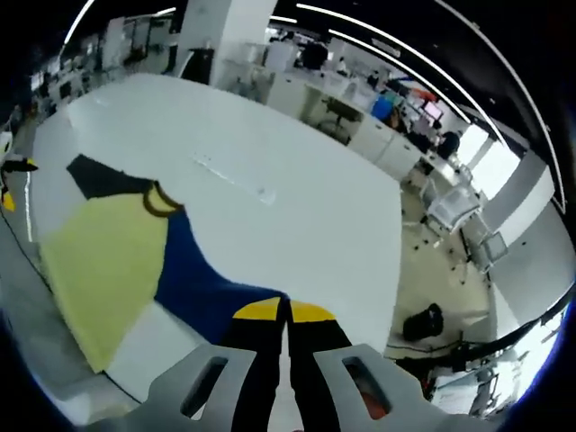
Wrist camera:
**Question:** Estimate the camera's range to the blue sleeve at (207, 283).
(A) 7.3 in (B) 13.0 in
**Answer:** (B)

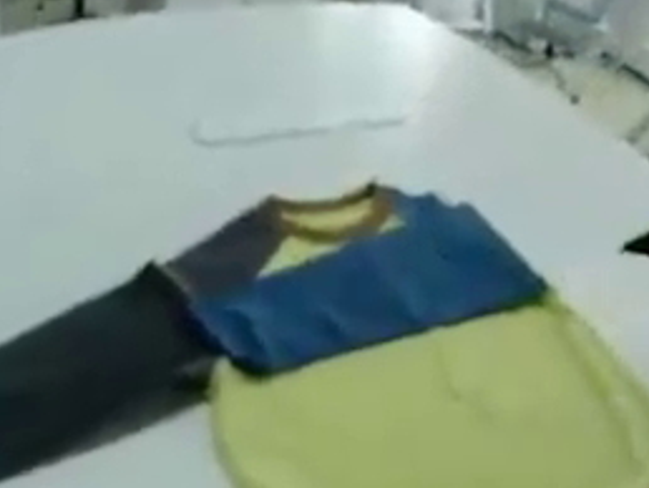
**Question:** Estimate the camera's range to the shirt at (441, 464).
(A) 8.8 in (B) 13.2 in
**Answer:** (B)

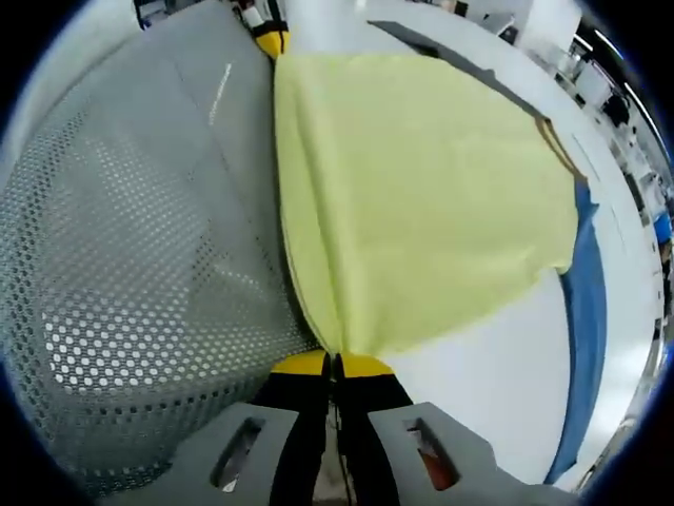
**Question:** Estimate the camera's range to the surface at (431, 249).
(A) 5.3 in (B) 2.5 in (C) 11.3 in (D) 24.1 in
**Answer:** (A)

